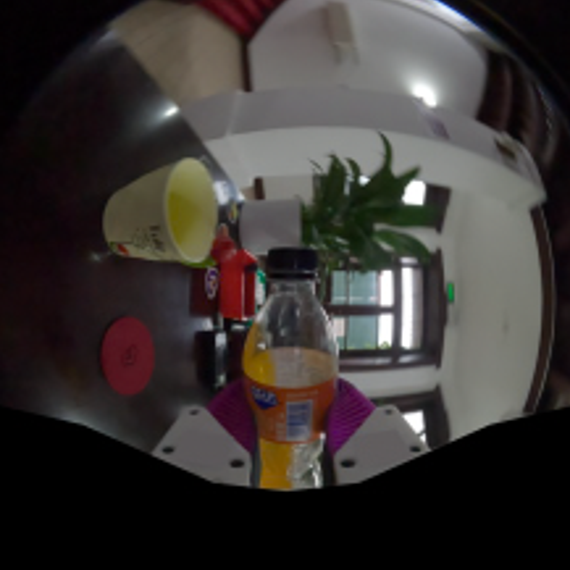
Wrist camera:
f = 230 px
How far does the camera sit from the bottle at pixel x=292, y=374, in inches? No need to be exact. 4
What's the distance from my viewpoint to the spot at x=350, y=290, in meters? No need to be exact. 4.27
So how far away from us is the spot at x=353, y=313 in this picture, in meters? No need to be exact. 4.21
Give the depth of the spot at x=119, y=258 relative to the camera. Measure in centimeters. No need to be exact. 22
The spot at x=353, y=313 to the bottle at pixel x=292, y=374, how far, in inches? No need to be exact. 171
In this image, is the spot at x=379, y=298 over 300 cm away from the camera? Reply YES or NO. YES
